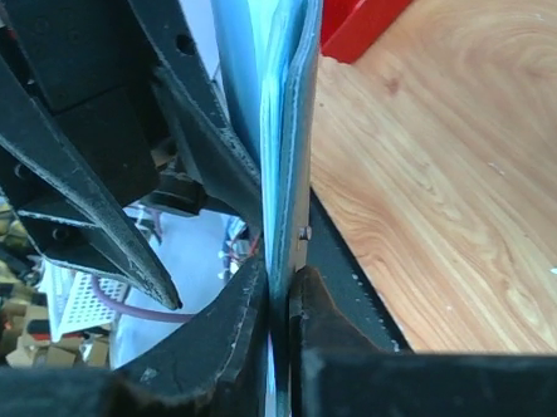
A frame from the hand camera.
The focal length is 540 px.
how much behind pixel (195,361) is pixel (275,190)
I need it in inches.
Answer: 1.6
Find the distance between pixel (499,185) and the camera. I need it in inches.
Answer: 11.6
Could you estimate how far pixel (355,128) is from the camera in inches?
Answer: 17.3
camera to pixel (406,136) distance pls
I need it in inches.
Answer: 14.9
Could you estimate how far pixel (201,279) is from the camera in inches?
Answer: 26.6
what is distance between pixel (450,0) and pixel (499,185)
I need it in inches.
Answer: 5.8
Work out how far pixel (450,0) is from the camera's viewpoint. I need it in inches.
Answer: 14.4
